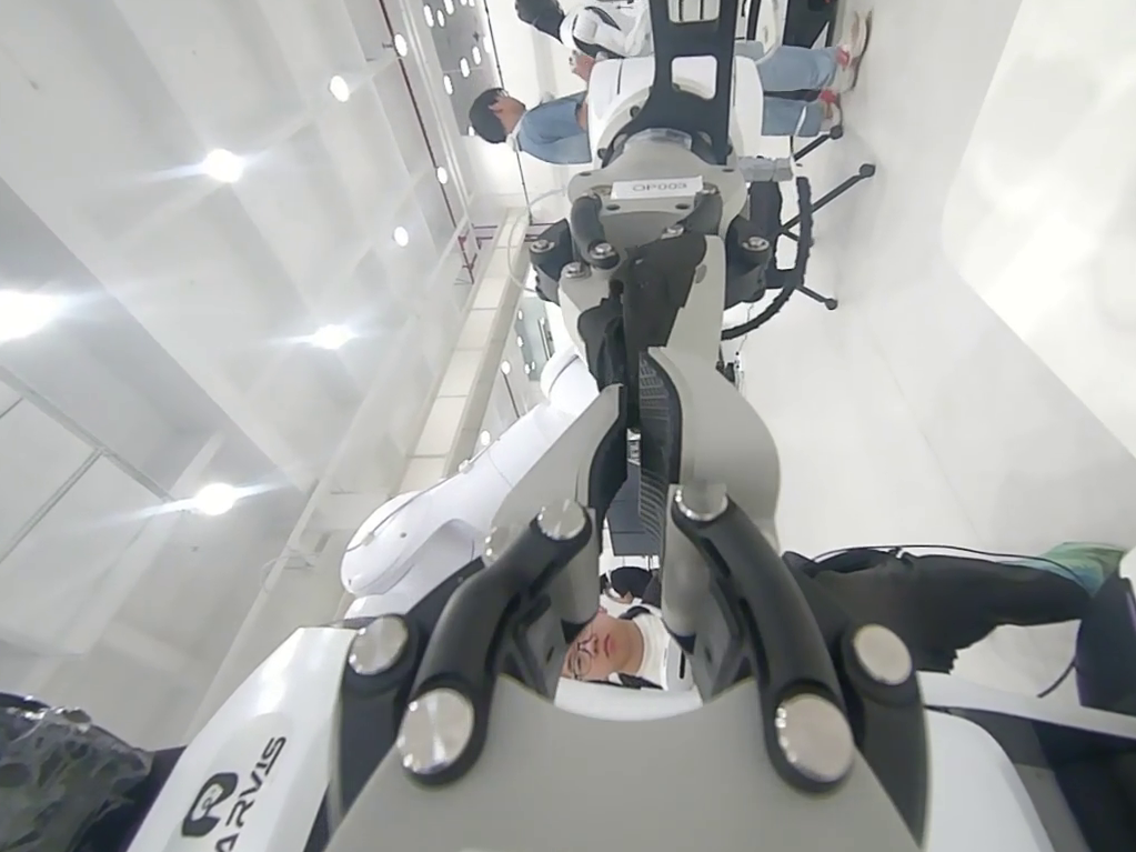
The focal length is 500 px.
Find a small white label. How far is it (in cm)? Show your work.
Pixel: (629, 189)
Endpoints: (612, 191), (702, 186)
Span in the image = sqrt((702 - 612)^2 + (191 - 186)^2) = 90 px
Physical span ≈ 3.5 cm
Distance = focal length * physical span / span in the image = 500 * 3.5 / 90 = 19.4 cm
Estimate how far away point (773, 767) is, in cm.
5.7
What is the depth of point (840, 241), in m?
2.351
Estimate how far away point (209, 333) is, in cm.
366.8
